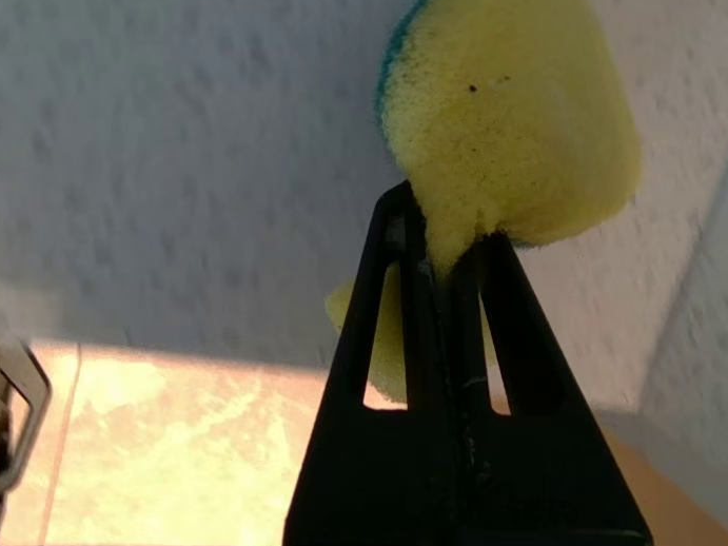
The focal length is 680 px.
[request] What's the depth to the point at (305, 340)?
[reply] 161 mm
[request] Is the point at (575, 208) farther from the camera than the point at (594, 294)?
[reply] no
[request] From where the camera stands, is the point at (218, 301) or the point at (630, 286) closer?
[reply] the point at (218, 301)
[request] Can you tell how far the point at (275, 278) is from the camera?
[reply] 154 mm
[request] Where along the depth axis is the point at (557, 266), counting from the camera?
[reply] 181 mm
